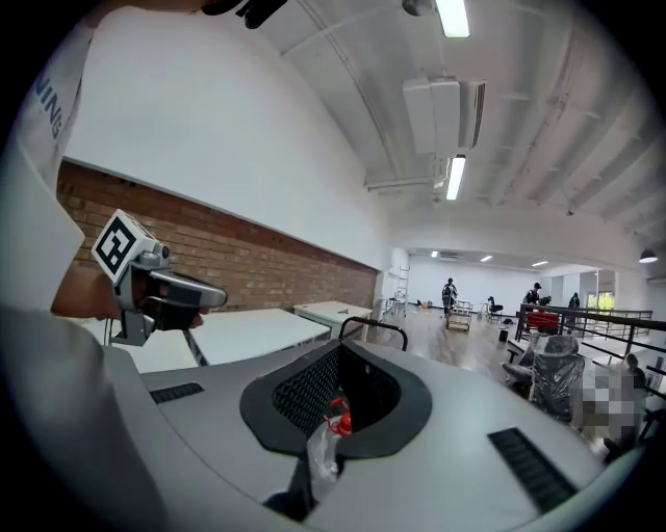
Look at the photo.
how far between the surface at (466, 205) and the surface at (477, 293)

3.625 m

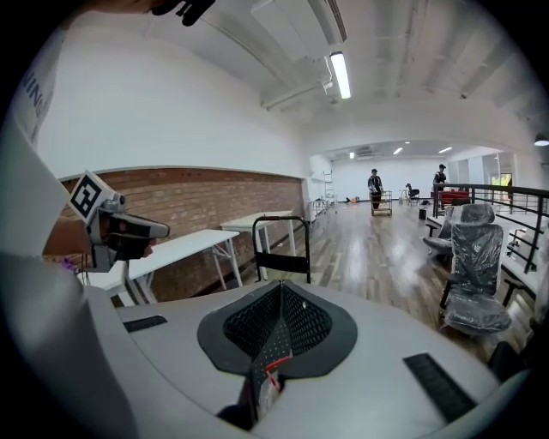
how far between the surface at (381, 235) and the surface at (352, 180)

3.692 m

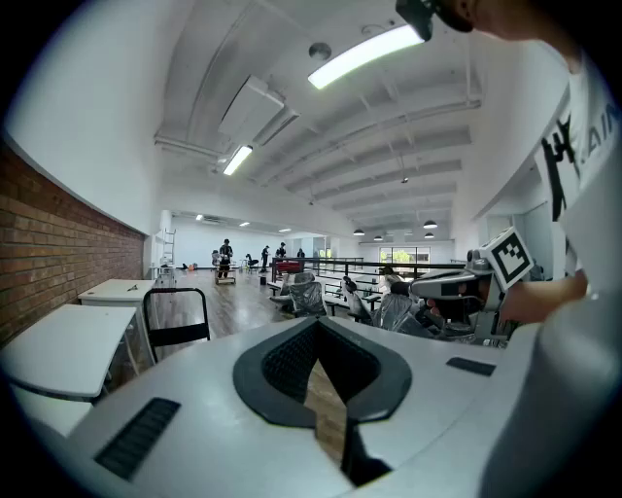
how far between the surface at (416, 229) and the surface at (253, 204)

6.487 m

